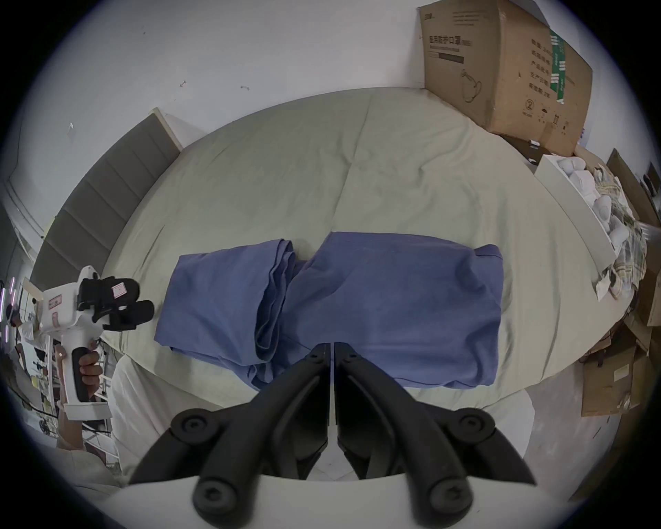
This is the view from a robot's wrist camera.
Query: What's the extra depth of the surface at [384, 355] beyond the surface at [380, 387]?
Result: 94 mm
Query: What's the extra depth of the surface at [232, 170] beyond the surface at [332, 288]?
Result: 235 mm
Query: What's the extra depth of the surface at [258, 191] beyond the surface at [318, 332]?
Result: 172 mm
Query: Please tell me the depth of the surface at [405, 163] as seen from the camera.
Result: 313 mm
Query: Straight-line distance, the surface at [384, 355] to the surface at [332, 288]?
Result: 82 mm
